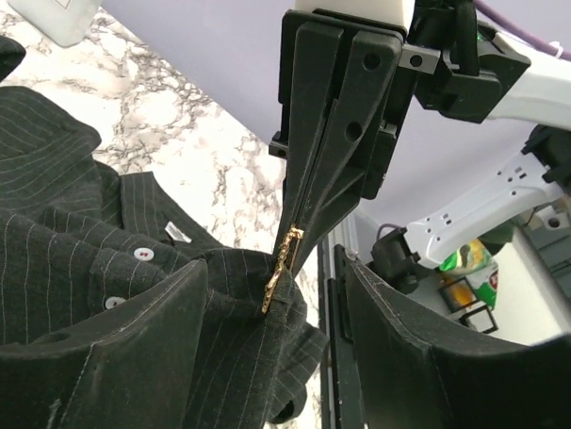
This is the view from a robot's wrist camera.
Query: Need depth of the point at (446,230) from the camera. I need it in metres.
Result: Roughly 0.502 m from the viewpoint.
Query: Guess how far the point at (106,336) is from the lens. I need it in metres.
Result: Maybe 0.076 m.
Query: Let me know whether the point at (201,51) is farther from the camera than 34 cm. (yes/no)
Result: Yes.
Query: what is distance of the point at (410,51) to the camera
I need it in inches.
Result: It's about 7.2 in away.
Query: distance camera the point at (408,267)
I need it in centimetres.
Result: Somewhere near 52.7 cm.
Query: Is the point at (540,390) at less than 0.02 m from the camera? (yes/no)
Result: No.
